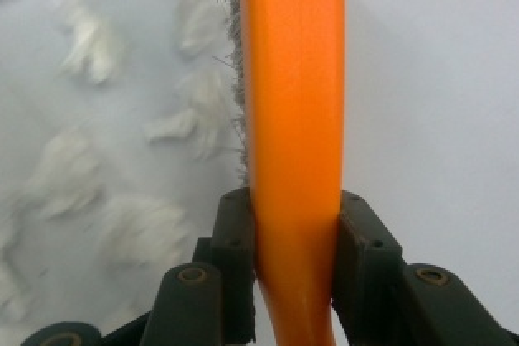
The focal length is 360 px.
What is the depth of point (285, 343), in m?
0.096
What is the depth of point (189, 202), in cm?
19.0
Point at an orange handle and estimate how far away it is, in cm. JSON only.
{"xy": [293, 33], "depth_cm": 7.9}
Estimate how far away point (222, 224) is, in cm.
8.7
